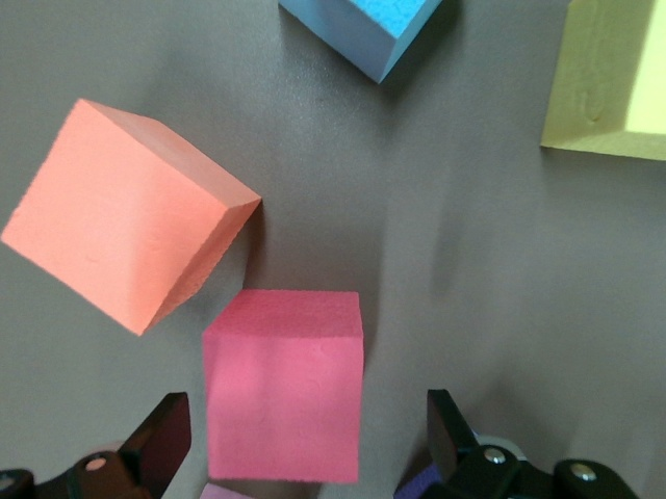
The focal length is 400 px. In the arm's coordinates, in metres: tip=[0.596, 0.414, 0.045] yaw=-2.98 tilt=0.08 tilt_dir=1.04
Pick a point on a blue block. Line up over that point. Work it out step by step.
Blue block: pixel (370, 31)
Going straight down, the gripper lands at: (308, 397)
Error right in the picture ≈ 0.025 m
Error up in the picture ≈ 0.138 m
Picture right, in the arm's axes = (cos(yaw), sin(yaw)) = (cos(-2.98), sin(-2.98)) = (-0.987, -0.161)
Picture up, in the arm's axes = (-sin(yaw), cos(yaw)) = (0.161, -0.987)
Move = error right × picture right + error up × picture up = 0.025 × (-0.987, -0.161) + 0.138 × (0.161, -0.987) = (-0.002, -0.140) m
Goal = tip + move = (0.596, 0.414) + (-0.002, -0.140) = (0.594, 0.274) m
Distance to move = √((-0.002)² + (-0.140)²) = 0.140 m
Lined up before moving (within 0.02 m)? 0.140 ≥ 0.02, so no
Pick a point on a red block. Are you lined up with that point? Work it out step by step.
Red block: pixel (283, 350)
Going straight down, the gripper lands at: (308, 397)
Error right in the picture ≈ -0.007 m
Error up in the picture ≈ 0.028 m
Picture right, in the arm's axes = (cos(yaw), sin(yaw)) = (cos(-2.98), sin(-2.98)) = (-0.987, -0.161)
Picture up, in the arm's axes = (-sin(yaw), cos(yaw)) = (0.161, -0.987)
Move = error right × picture right + error up × picture up = -0.007 × (-0.987, -0.161) + 0.028 × (0.161, -0.987) = (0.011, -0.027) m
Goal = tip + move = (0.596, 0.414) + (0.011, -0.027) = (0.607, 0.387) m
Distance to move = √(0.011² + (-0.027)²) = 0.029 m
Lined up (within 0.02 m)? 0.029 ≥ 0.02, so no
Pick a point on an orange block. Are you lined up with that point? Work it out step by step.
Orange block: pixel (128, 213)
Going straight down, the gripper lands at: (308, 397)
Error right in the picture ≈ -0.059 m
Error up in the picture ≈ 0.078 m
Picture right, in the arm's axes = (cos(yaw), sin(yaw)) = (cos(-2.98), sin(-2.98)) = (-0.987, -0.161)
Picture up, in the arm's axes = (-sin(yaw), cos(yaw)) = (0.161, -0.987)
Move = error right × picture right + error up × picture up = -0.059 × (-0.987, -0.161) + 0.078 × (0.161, -0.987) = (0.071, -0.067) m
Goal = tip + move = (0.596, 0.414) + (0.071, -0.067) = (0.667, 0.347) m
Distance to move = √(0.071² + (-0.067)²) = 0.098 m
Lined up (within 0.02 m)? 0.098 ≥ 0.02, so no
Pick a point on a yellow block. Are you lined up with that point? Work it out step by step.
Yellow block: pixel (607, 108)
Going straight down, the gripper lands at: (308, 397)
Error right in the picture ≈ 0.111 m
Error up in the picture ≈ 0.112 m
Picture right, in the arm's axes = (cos(yaw), sin(yaw)) = (cos(-2.98), sin(-2.98)) = (-0.987, -0.161)
Picture up, in the arm's axes = (-sin(yaw), cos(yaw)) = (0.161, -0.987)
Move = error right × picture right + error up × picture up = 0.111 × (-0.987, -0.161) + 0.112 × (0.161, -0.987) = (-0.092, -0.128) m
Goal = tip + move = (0.596, 0.414) + (-0.092, -0.128) = (0.504, 0.286) m
Distance to move = √((-0.092)² + (-0.128)²) = 0.158 m
Lined up (within 0.02 m)? 0.158 ≥ 0.02, so no
